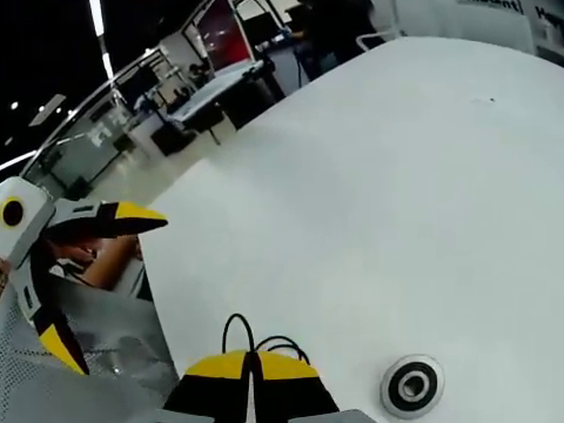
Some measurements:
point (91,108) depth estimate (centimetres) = 360.4
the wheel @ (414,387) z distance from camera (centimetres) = 10.4
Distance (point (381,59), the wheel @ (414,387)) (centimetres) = 77.3
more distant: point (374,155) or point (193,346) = point (374,155)
